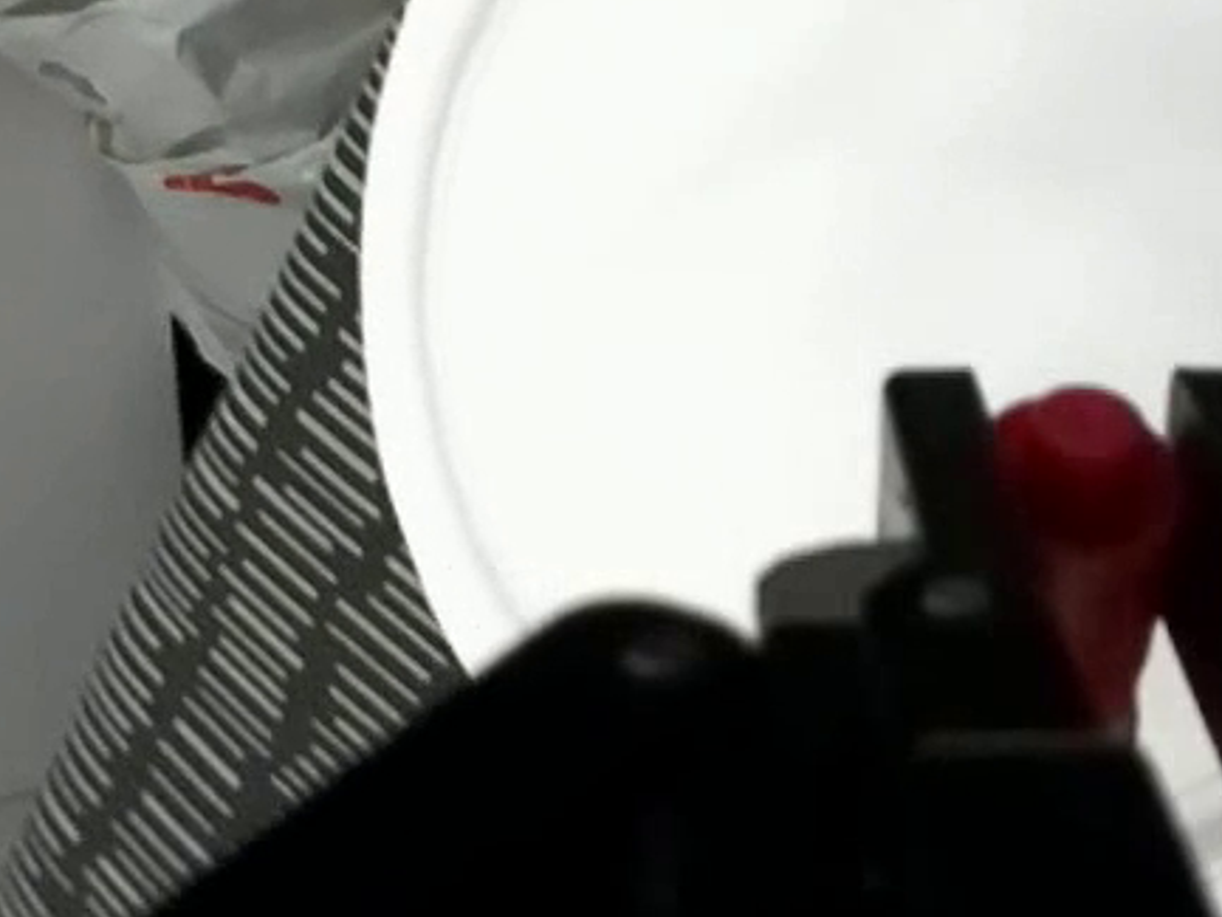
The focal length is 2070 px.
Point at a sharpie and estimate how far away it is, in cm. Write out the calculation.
Pixel: (1087, 478)
Opposite edges: (1058, 391), (1147, 649)
Apparent size = √((1147 - 1058)² + (649 - 391)²) = 273 px
Real size ≈ 2.1 cm
Depth = focal length · real size / apparent size = 2070 · 2.1 / 273 = 15.9 cm
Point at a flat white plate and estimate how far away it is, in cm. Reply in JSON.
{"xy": [963, 23], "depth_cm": 37.7}
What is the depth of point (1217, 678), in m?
0.15
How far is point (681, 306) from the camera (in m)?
0.41
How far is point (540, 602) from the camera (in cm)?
43.0
